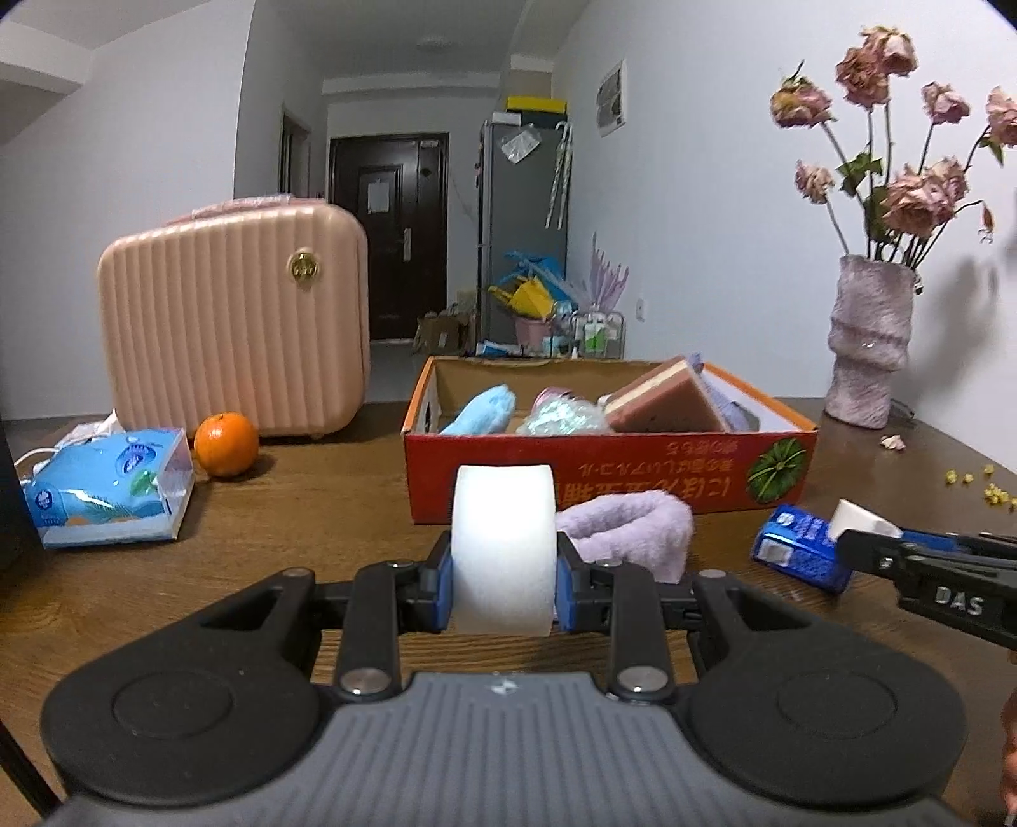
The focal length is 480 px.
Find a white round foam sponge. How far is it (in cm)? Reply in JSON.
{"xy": [503, 509], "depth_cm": 13.3}
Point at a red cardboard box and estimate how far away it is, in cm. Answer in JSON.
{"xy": [718, 472], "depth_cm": 32.9}
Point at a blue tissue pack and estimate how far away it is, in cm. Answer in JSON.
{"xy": [121, 486], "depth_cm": 25.4}
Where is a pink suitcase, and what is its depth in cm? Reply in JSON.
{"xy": [238, 305], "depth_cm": 38.9}
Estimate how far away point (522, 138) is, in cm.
259.2
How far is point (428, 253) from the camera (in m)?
4.465
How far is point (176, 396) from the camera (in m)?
0.404
